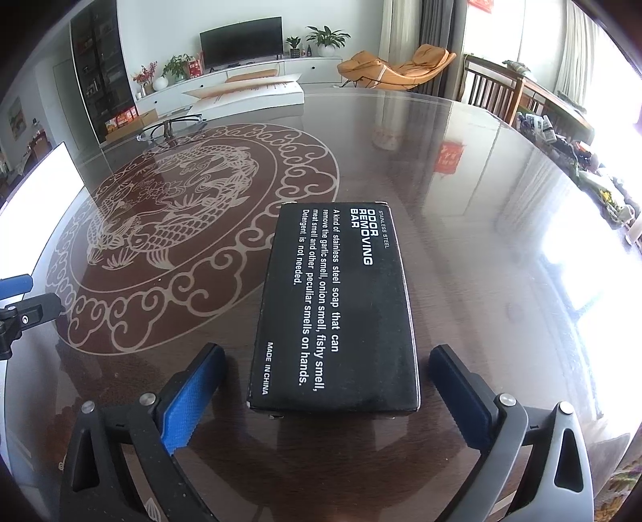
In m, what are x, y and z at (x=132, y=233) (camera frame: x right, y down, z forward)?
(-0.170, -0.037, 0.167)

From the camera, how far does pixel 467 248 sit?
154mm

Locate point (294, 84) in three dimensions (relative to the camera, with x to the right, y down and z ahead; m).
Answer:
(-0.058, -0.361, 0.361)

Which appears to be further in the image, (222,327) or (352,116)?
(352,116)

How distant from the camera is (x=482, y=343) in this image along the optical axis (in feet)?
0.376

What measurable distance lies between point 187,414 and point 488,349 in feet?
0.489

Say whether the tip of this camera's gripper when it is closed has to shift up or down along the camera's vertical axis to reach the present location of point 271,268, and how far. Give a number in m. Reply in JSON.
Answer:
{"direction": "up", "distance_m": 0.039}

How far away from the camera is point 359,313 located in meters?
0.088

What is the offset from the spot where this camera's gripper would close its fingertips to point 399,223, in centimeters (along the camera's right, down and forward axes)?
(5.1, -7.3, 3.7)

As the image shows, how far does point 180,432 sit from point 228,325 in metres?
0.066

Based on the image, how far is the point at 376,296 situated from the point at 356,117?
307mm

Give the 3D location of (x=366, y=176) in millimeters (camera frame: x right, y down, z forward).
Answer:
(36, -86, 201)

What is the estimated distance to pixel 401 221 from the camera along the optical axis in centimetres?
16.7

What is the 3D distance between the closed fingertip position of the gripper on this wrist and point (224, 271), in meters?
0.075

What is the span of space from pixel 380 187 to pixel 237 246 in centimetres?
12.3

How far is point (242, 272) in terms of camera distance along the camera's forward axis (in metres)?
0.142

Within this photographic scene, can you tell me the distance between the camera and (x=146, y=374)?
103 millimetres

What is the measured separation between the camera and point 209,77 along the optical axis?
69.45 inches

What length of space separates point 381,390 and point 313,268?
5.4 centimetres

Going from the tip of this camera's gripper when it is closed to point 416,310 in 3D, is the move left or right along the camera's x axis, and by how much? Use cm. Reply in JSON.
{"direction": "right", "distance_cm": 4.9}

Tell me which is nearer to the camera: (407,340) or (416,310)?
(407,340)

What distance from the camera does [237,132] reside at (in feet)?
0.887

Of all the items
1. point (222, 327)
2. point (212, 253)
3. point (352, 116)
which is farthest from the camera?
point (352, 116)

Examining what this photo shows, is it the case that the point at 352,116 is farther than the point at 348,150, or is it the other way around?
the point at 352,116

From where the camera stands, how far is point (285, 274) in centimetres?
9.8

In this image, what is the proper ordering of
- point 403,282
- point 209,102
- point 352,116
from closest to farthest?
1. point 403,282
2. point 352,116
3. point 209,102

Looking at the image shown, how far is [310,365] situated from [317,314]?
0.019 meters
